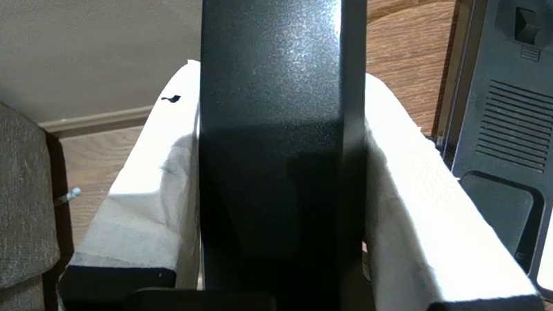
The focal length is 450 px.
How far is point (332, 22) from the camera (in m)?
0.087
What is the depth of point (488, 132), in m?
0.291
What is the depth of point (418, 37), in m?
0.357
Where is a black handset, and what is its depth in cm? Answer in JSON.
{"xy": [284, 55], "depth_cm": 8.9}
